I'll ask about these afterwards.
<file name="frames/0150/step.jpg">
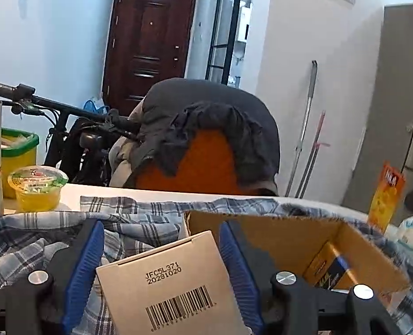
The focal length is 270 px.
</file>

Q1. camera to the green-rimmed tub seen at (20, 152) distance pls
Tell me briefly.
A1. 33.6 centimeters or so.

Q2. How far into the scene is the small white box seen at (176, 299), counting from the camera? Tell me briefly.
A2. Depth: 9.5 centimeters.

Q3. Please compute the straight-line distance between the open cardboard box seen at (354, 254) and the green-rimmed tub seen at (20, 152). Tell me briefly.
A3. 47.1 centimeters

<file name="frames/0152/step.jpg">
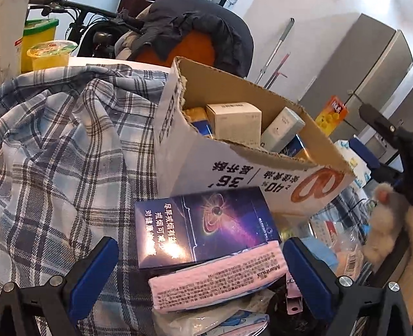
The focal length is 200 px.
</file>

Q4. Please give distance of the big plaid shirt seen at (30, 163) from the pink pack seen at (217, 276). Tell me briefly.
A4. Looks like 16.7 centimeters.

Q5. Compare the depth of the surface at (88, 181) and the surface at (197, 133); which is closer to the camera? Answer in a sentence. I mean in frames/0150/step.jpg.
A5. The surface at (197, 133) is nearer.

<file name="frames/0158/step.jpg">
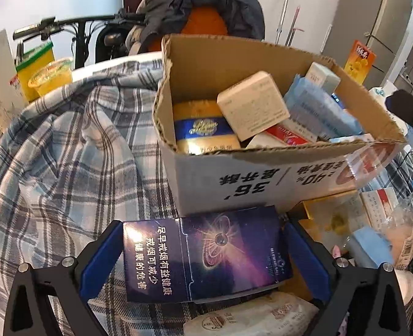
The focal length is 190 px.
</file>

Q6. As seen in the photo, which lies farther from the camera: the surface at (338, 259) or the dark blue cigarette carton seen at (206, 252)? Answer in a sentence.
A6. My answer is the dark blue cigarette carton seen at (206, 252).

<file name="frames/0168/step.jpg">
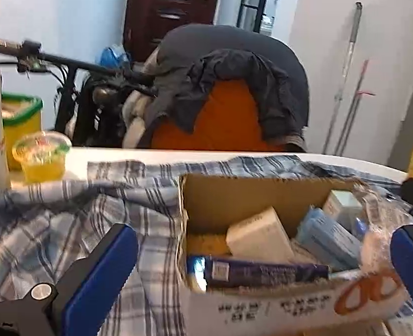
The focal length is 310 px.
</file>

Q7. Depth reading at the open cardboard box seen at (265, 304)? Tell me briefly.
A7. Roughly 20.1 centimeters from the viewpoint.

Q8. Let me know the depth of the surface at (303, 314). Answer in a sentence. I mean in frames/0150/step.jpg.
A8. The surface at (303, 314) sits about 6.5 centimeters away.

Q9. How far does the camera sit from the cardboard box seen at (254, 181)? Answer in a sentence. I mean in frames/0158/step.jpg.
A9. The camera is 9.1 centimeters from the cardboard box seen at (254, 181).

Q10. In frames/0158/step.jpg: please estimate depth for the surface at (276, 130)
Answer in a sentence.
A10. It's about 16.6 centimeters away.

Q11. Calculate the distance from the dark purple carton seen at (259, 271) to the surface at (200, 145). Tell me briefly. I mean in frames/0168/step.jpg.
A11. Roughly 57.1 centimeters.

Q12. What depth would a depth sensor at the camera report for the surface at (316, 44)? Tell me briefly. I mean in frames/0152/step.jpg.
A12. Roughly 130.8 centimeters.

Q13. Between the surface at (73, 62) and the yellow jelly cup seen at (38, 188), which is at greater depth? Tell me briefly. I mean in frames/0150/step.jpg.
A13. the surface at (73, 62)

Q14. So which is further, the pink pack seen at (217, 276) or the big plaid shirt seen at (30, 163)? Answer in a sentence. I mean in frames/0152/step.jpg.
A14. My answer is the big plaid shirt.

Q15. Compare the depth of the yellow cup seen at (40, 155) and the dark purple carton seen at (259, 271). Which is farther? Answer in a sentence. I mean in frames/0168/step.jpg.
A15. That would be the yellow cup.

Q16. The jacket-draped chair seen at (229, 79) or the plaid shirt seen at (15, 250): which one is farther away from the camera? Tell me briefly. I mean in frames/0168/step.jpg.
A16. Looks like the jacket-draped chair.

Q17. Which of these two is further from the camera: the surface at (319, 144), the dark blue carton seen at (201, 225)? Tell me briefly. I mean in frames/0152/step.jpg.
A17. Probably the surface at (319, 144).

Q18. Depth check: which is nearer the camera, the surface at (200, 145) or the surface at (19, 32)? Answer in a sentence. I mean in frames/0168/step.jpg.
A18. The surface at (200, 145) sits closer.

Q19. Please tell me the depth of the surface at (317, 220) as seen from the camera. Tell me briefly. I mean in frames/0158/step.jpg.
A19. Estimated at 12.6 centimeters.

